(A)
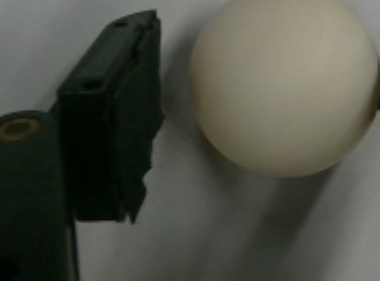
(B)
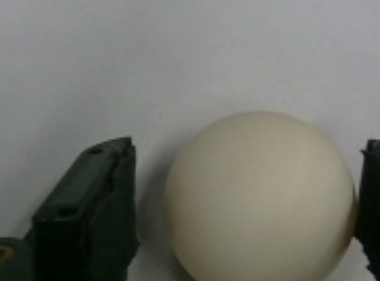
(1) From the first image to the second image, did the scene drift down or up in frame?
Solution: Down
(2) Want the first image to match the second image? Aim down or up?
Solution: Up
